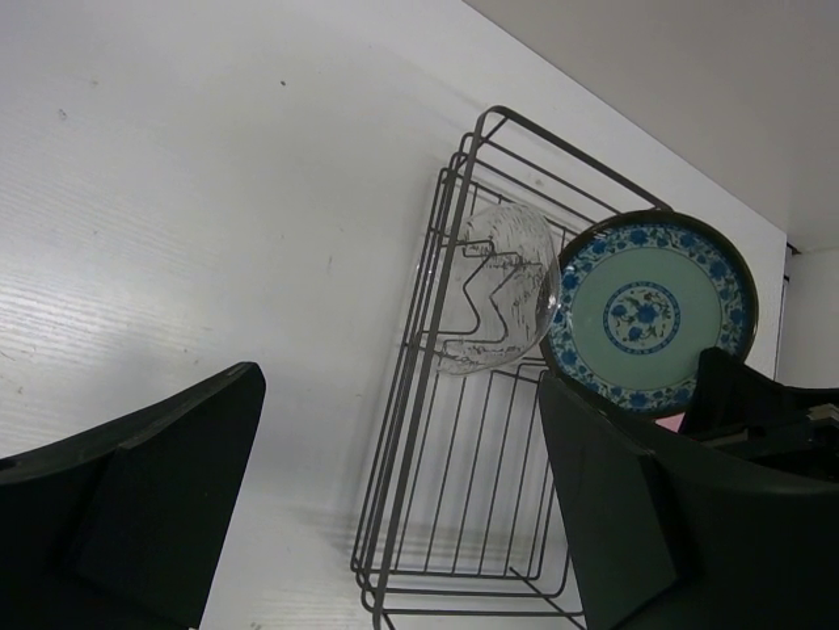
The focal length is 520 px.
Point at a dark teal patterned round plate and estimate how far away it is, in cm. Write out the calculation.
Position in the image: (657, 289)
Edge pixels: (560, 293), (754, 334)
Size in pixels = √((754 - 560)² + (334 - 293)²) = 198 px
Real size ≈ 13.4 cm
Distance from the camera = focal length × real size / size in pixels = 520 × 13.4 / 198 = 35.2 cm
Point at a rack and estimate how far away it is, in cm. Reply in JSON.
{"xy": [462, 537], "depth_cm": 49.5}
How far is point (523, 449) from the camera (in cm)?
53.7
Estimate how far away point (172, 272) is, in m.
0.38
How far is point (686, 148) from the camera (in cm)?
68.3
